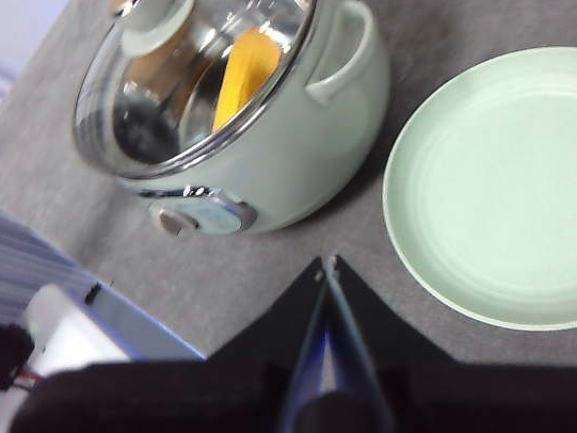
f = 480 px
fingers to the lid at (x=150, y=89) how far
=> 38.0 cm
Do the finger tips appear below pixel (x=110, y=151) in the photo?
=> yes
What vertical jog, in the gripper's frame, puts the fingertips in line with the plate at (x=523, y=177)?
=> down 5.2 cm
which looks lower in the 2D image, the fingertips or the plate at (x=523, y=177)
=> the fingertips
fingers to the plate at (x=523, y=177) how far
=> 24.9 cm
